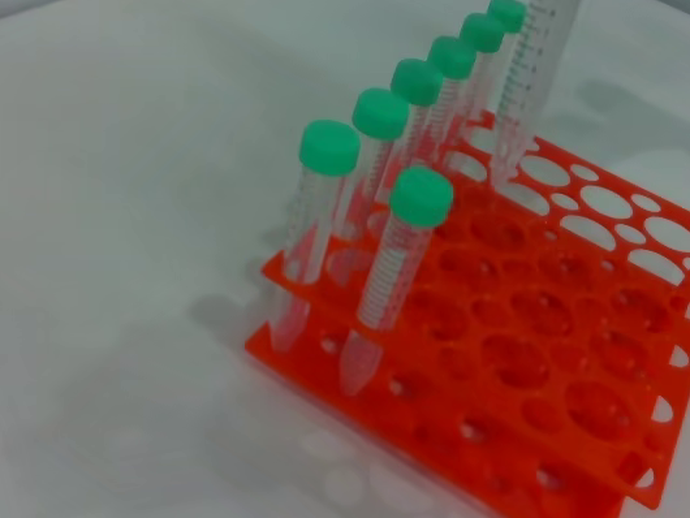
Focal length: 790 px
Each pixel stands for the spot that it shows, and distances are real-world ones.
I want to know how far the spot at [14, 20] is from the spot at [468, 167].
29.2 centimeters.
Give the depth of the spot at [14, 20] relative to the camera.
49.4 centimeters.
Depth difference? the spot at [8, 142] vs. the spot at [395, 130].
10.8 centimeters.
